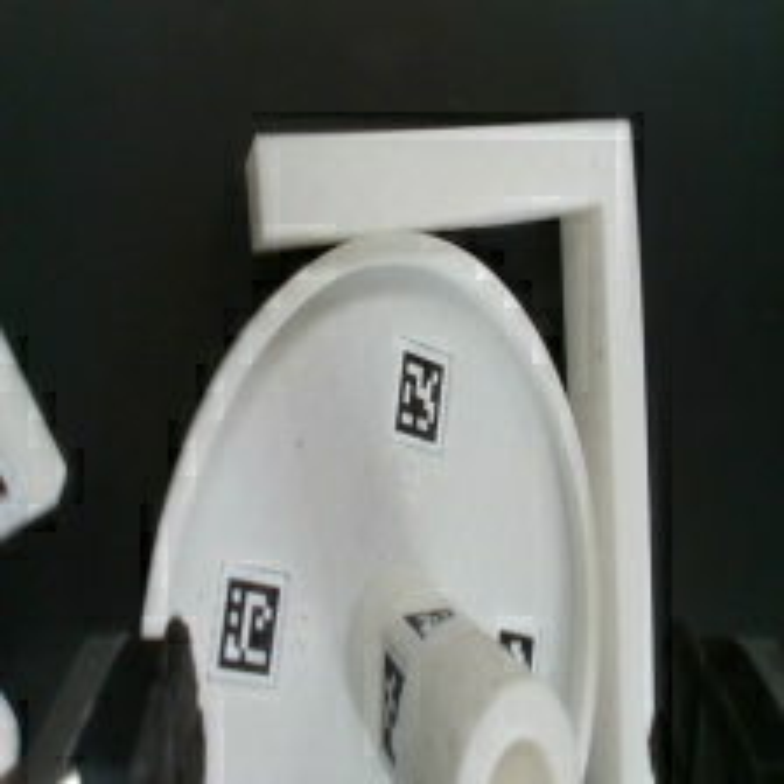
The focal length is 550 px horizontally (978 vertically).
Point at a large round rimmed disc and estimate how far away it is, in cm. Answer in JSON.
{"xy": [393, 400], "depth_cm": 23.6}
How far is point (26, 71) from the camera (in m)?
0.191
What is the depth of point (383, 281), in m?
0.230
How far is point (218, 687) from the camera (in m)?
0.210
